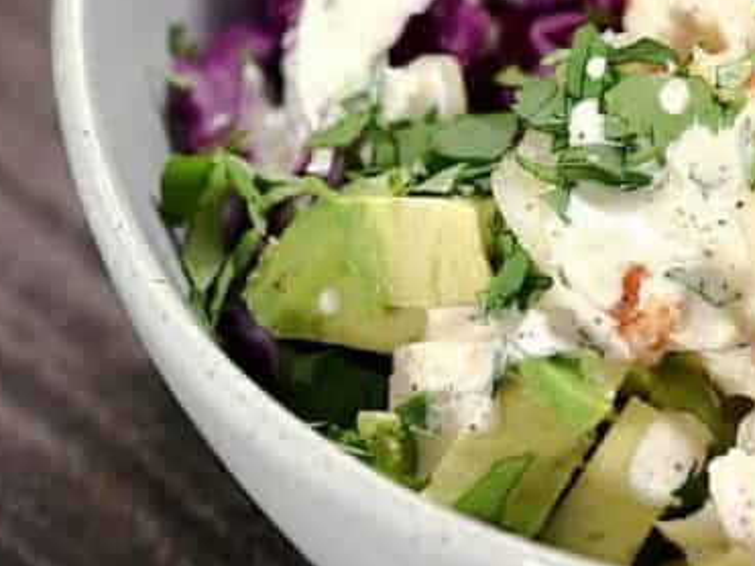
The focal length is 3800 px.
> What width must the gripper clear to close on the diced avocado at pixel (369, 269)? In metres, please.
0.017 metres, roughly.
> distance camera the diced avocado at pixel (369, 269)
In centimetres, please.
Maybe 40.3 centimetres.
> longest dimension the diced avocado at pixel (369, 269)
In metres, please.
My estimate is 0.026 metres.
